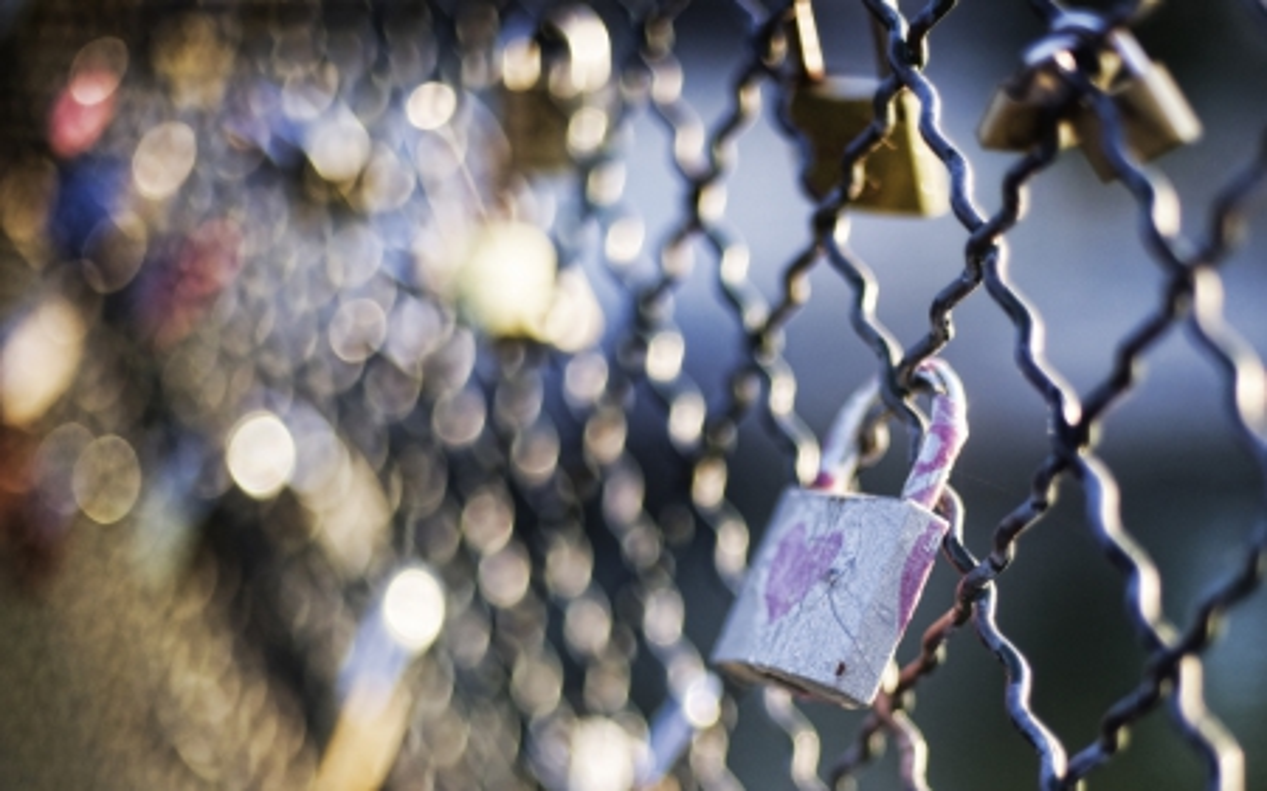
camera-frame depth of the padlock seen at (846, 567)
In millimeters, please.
Around 375 millimeters.
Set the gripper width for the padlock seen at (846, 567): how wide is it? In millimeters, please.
The padlock seen at (846, 567): about 33 millimeters.
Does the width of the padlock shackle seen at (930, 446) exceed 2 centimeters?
yes
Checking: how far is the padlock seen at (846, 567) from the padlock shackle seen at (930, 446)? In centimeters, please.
They're about 3.0 centimeters apart.
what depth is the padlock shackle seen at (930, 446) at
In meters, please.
It's about 0.376 meters away.
